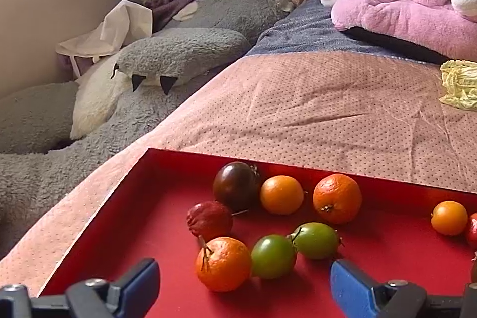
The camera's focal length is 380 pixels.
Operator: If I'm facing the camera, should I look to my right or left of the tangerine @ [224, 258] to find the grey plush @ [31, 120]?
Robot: right
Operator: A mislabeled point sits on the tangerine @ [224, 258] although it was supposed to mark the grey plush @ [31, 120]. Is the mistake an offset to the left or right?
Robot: right
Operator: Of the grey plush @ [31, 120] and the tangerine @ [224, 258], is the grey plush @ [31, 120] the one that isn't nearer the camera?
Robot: yes
